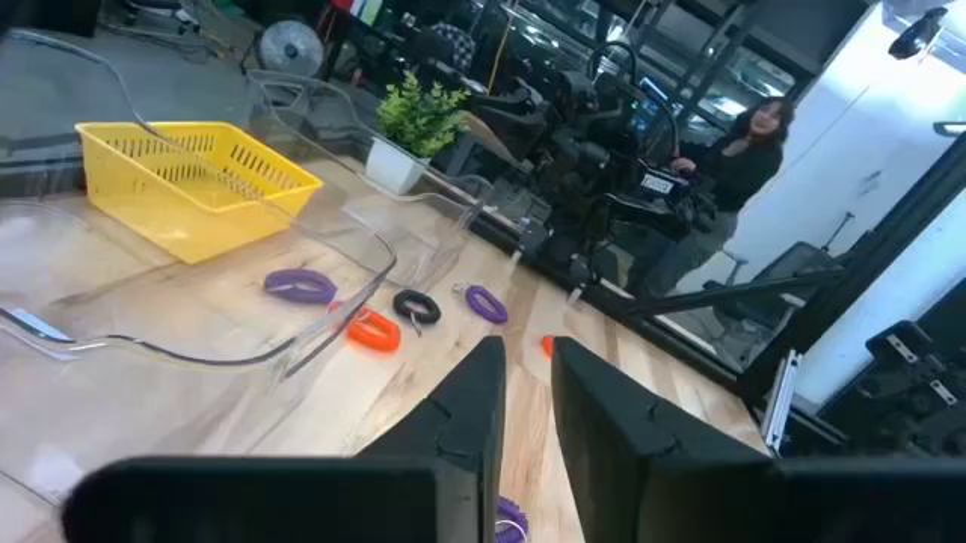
how far the purple keychain at pixel (x=287, y=281) from gripper fingers
A: 707 millimetres
B: 352 millimetres
B
